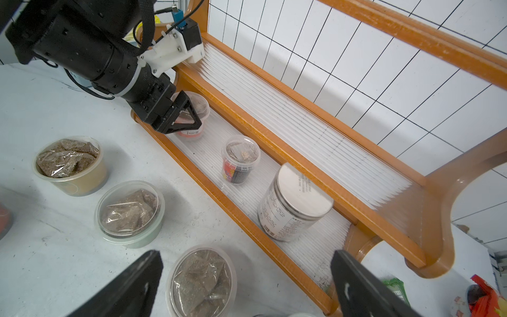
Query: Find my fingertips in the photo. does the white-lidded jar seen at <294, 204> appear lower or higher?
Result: higher
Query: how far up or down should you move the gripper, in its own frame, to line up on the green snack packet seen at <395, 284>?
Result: down: 0.236 meters
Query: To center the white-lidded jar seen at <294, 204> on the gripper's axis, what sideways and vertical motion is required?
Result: right: 0.059 meters / down: 0.062 meters
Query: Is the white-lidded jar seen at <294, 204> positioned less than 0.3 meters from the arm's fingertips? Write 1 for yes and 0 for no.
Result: 1
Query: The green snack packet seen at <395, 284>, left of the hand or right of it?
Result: right
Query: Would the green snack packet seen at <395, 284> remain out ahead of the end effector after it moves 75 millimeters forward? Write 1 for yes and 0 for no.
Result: 1
